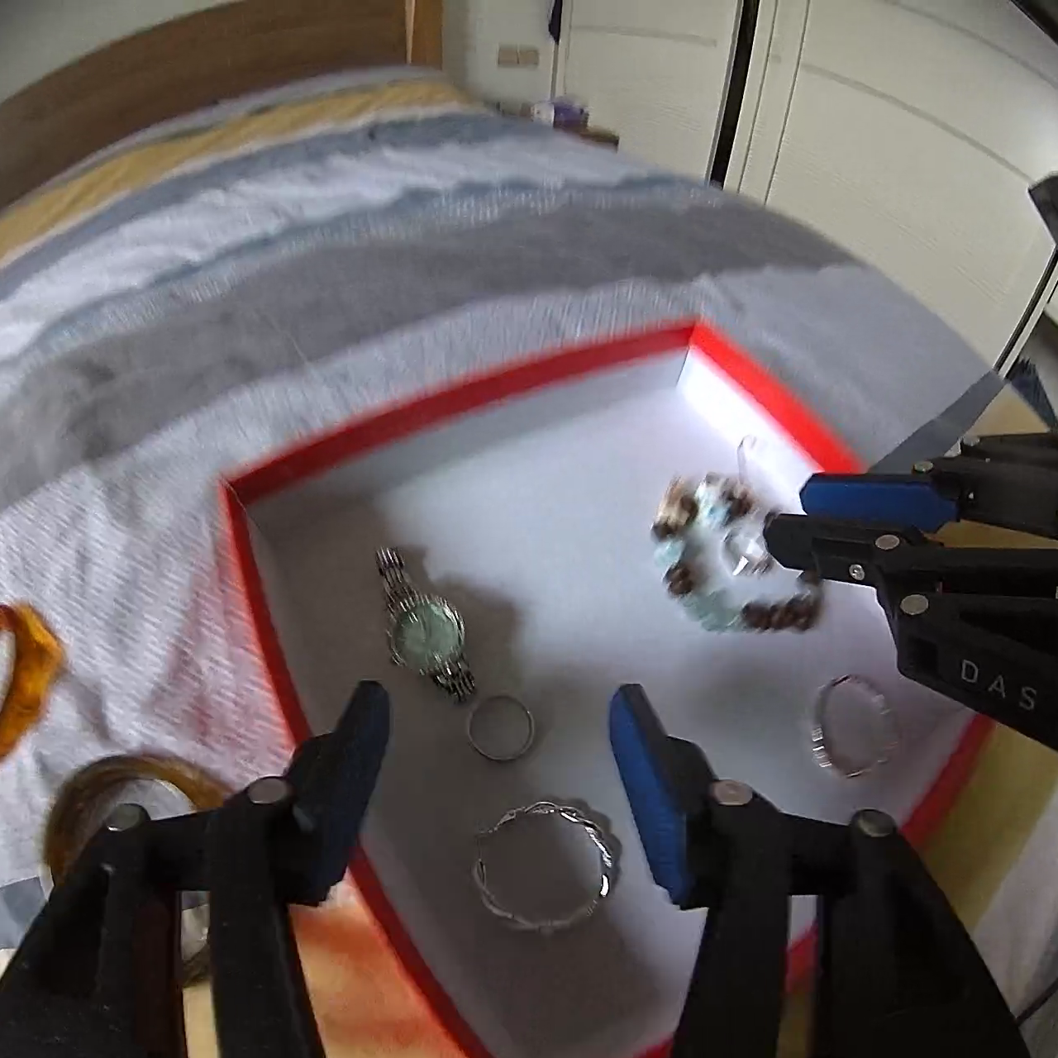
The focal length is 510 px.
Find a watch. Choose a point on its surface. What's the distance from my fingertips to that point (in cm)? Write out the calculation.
Where the fingertips would meet: at (497, 695), depth ~ 13.1 cm
Watch: at (426, 632), depth ~ 15.0 cm
Ahead = object depth - fingertip depth = 15.0 - 13.1 = 1.9 cm
Right of the fingertips ~ -2.1 cm
Down from the fingertips ~ -1.4 cm
Distance = sqrt(ahead**2 + right**2 + down**2) = sqrt(1.9**2 + (-2.1)**2 + (-1.4)**2) = 3.2 cm
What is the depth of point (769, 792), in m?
0.133
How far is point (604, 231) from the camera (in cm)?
33.8
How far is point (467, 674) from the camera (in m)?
0.151
